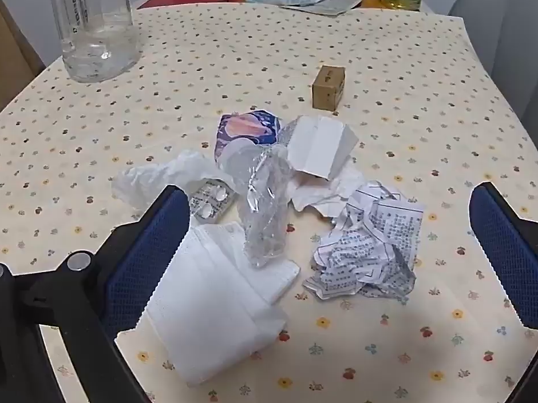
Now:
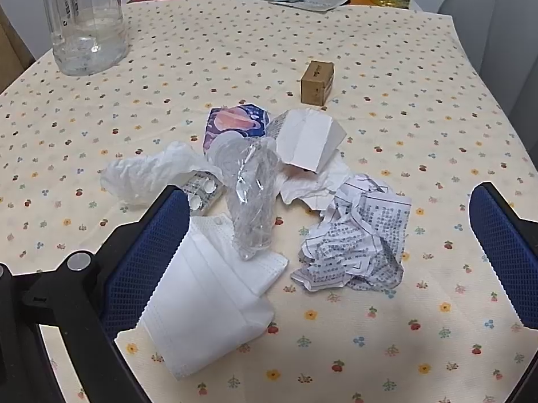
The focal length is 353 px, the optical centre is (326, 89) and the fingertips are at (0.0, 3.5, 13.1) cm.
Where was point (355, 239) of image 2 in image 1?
[367, 246]
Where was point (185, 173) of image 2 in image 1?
[196, 181]
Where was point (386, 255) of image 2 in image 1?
[398, 263]
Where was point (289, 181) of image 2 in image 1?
[301, 188]
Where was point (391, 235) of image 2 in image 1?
[403, 243]
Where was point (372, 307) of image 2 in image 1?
[384, 314]
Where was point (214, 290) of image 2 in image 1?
[225, 298]
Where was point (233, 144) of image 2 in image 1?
[245, 152]
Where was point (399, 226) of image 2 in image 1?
[412, 233]
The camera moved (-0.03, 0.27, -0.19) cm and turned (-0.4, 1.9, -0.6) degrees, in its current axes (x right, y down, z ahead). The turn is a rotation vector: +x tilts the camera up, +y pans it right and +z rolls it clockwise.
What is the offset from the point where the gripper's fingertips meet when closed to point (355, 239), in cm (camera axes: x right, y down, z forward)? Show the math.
Same point in image 1: (367, 246)
Lens distortion: too large to triangulate
Depth: about 19.1 cm
Right of the camera: about 1.6 cm
Down from the camera: about 8.7 cm
From the fingertips = (right, down, depth) - fingertips = (1.6, 8.7, 19.1) - (0.0, 3.5, 13.1) = (1.6, 5.2, 6.0) cm
If I closed now, would that point be between the fingertips? no
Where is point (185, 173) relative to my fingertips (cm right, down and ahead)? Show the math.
Same point in image 1: (196, 181)
Lens distortion: too large to triangulate
Depth: about 22.6 cm
Right of the camera: about -9.8 cm
Down from the camera: about 5.9 cm
From the fingertips = (right, down, depth) - fingertips = (-9.8, 5.9, 22.6) - (0.0, 3.5, 13.1) = (-9.8, 2.4, 9.5) cm
If I closed now, would that point be between the fingertips? no
